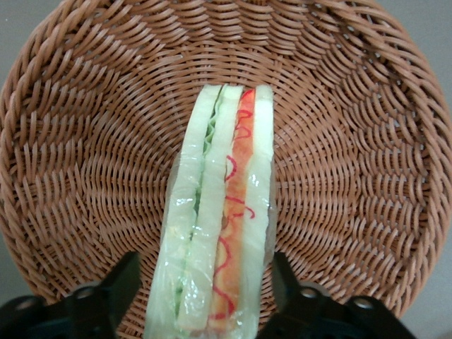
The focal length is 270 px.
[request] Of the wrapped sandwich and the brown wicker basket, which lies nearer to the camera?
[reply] wrapped sandwich
